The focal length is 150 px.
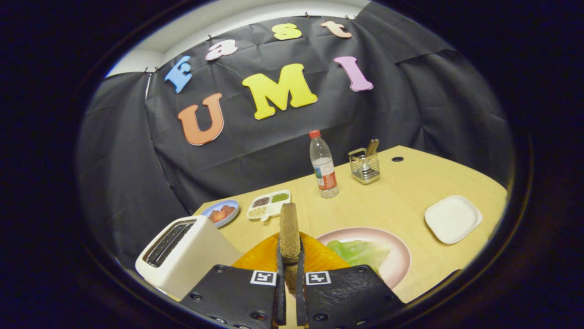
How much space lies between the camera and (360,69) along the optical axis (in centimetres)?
65.8

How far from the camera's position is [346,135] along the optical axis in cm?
78.9

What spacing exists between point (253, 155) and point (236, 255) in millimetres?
628

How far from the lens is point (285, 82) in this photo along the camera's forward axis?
69.1 centimetres

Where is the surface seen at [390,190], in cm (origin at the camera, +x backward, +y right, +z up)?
(-35.6, 27.3, -7.8)

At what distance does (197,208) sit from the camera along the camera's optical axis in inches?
30.51

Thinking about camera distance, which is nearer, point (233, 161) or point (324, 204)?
point (324, 204)

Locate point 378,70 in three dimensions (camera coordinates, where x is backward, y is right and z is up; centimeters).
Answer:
(-64.0, 54.3, 73.7)

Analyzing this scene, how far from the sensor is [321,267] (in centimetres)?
7.3

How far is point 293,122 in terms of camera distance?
0.750 meters

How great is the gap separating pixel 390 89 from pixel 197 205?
5.059 ft

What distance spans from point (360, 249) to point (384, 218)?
0.126 m

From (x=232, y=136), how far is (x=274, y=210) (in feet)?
1.746

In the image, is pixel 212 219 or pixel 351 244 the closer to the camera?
pixel 351 244

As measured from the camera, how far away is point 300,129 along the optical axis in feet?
2.497

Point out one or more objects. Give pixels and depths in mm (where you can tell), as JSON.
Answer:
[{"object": "pink plate", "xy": [392, 255], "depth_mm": 151}, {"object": "divided tray", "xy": [269, 204], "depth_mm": 488}, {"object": "orange plate", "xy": [259, 258], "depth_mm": 84}, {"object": "white square plate", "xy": [452, 218]}, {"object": "white toaster", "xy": [183, 255]}, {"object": "water bottle", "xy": [322, 165]}]

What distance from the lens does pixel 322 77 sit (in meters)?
0.689

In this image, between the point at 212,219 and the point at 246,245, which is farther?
the point at 212,219
